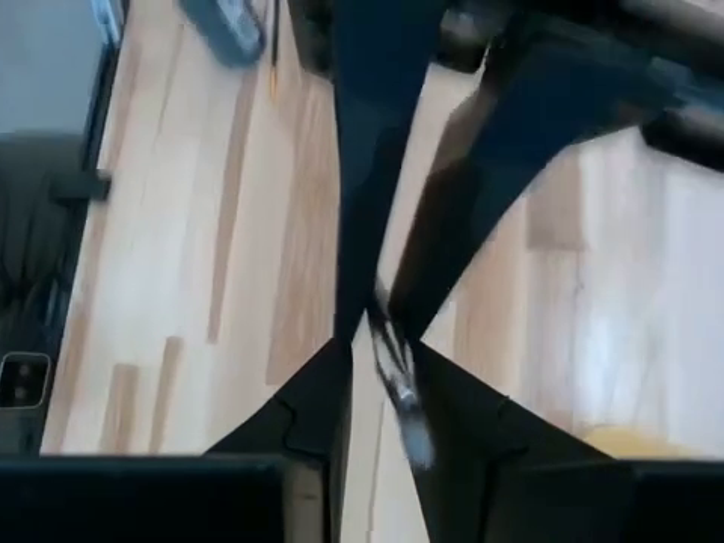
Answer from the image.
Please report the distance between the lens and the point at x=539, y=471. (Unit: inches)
Its depth is about 2.2 inches.
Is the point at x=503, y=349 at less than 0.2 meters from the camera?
No
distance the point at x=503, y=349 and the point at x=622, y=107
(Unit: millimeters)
The distance is about 264 millimeters.
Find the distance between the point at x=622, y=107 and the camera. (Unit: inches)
Depth: 3.7 inches.
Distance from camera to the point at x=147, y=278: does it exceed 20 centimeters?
Yes
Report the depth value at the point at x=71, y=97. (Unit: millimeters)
Close to 1465 millimeters.
